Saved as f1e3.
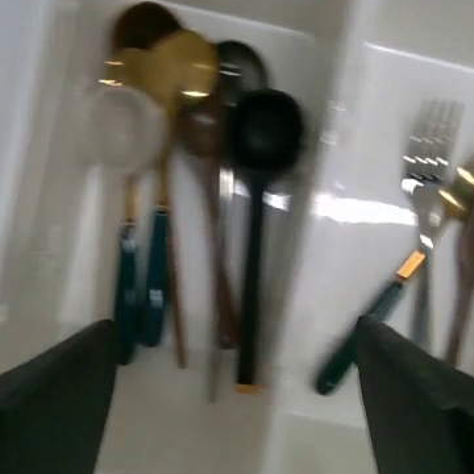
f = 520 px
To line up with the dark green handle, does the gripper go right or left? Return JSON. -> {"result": "left"}
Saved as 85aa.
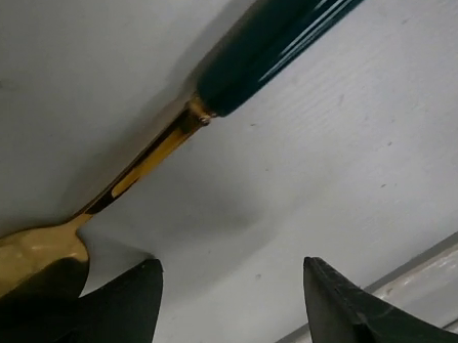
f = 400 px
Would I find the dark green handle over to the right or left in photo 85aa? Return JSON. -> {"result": "right"}
